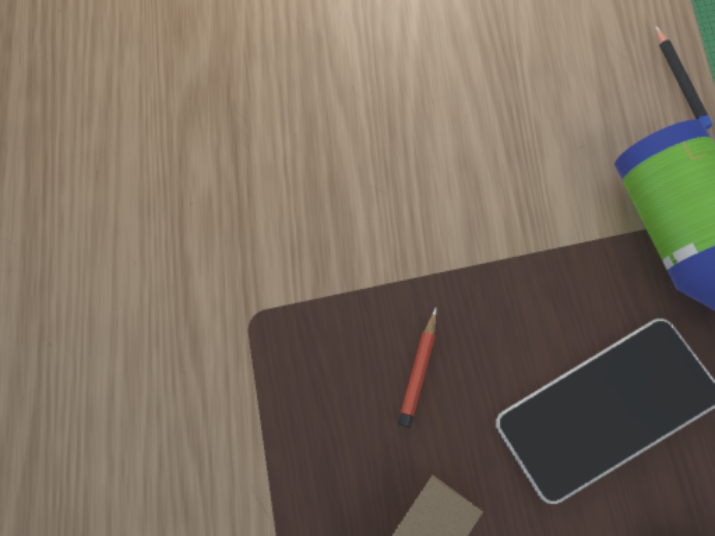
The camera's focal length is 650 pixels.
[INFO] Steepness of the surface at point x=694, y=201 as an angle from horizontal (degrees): 18
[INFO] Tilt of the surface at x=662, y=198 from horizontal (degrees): 49
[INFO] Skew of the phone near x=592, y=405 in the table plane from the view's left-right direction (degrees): 30
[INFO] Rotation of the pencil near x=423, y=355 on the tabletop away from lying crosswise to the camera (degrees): 73
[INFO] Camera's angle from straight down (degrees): 17
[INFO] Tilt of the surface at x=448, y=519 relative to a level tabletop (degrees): 42
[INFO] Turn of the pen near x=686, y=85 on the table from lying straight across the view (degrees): 73
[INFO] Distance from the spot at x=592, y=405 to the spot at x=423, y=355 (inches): 5
